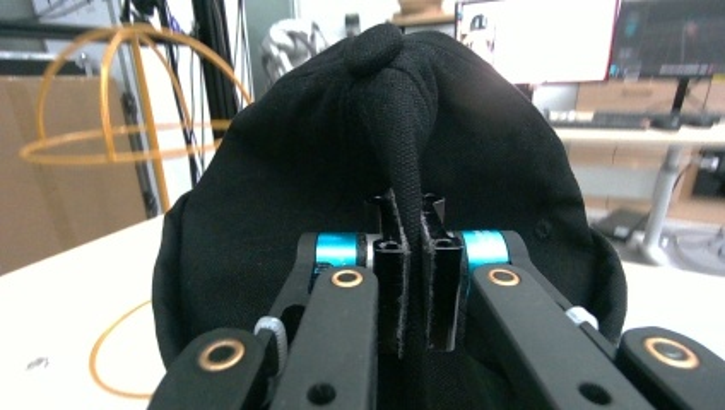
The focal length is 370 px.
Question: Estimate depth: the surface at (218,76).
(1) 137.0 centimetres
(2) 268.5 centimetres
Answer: 1

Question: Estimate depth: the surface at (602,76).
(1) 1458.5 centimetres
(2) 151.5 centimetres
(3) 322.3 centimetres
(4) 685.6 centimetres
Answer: 2

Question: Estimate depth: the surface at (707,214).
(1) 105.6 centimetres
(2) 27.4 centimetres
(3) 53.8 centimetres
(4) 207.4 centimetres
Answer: 4

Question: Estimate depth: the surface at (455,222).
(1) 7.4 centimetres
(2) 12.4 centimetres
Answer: 2

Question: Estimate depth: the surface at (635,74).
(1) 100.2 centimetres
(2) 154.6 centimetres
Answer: 2

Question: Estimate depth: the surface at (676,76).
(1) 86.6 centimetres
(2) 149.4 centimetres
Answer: 2

